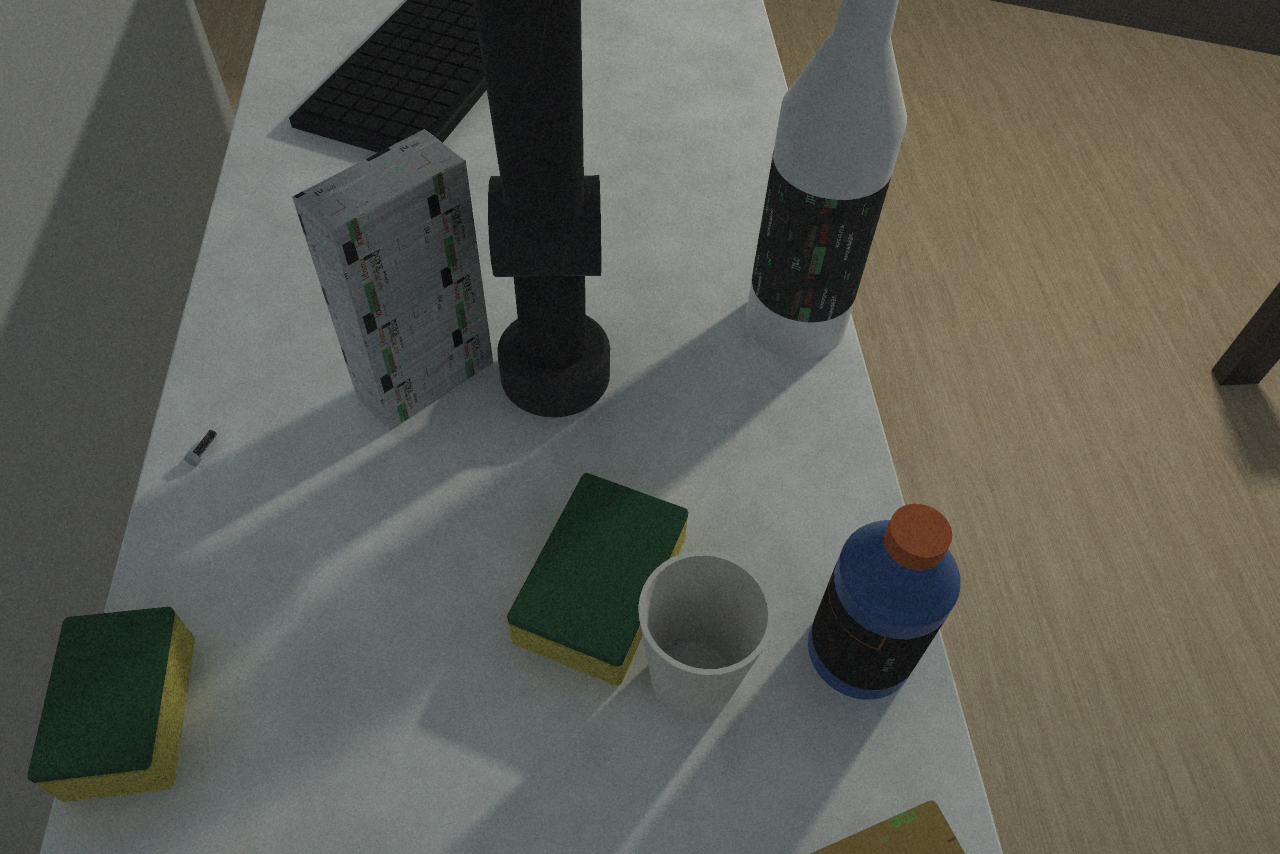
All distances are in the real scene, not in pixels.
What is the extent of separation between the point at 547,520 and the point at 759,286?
0.732ft

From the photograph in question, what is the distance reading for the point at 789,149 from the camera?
0.59 metres

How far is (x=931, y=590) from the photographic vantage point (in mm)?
486

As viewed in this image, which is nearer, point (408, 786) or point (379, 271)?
point (408, 786)

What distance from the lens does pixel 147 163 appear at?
1.21 meters

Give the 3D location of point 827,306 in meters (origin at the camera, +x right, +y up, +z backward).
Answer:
(0.129, 0.083, -0.679)

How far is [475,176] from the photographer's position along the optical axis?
2.730 ft

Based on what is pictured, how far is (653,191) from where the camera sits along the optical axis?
0.83m

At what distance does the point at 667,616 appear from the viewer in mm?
551

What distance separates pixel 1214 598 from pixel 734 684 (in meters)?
1.44

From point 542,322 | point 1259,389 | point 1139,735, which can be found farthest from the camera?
point 1259,389

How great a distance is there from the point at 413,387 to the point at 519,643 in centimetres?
19.3

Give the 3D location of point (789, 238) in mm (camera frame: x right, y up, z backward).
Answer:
(97, 122, -638)

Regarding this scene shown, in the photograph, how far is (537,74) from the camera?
1.415 ft

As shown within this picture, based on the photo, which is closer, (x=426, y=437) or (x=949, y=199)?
(x=426, y=437)

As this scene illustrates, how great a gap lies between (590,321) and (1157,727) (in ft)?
4.15

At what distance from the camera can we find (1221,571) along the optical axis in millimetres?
1659

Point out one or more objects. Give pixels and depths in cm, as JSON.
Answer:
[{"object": "box", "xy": [401, 274], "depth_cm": 58.5}, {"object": "sponge", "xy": [596, 577], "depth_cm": 57.2}]
